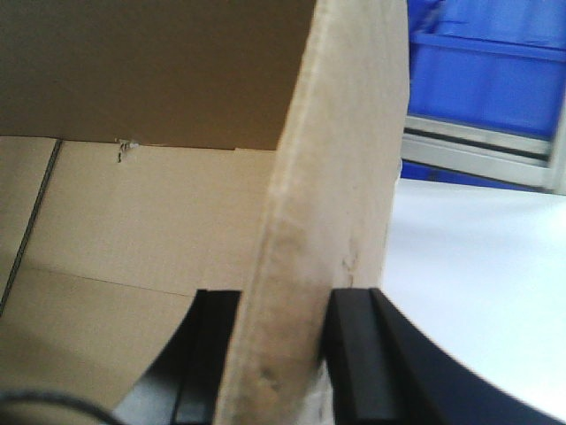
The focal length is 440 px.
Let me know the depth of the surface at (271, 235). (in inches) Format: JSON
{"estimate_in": 3.0}
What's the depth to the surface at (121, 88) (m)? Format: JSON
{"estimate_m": 0.316}
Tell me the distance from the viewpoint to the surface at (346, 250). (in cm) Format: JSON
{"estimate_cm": 12.4}
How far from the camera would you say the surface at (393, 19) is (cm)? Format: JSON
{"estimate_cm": 15.0}
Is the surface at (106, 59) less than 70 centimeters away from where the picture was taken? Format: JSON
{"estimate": true}
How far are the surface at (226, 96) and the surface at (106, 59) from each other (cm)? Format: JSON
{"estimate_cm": 7.8}
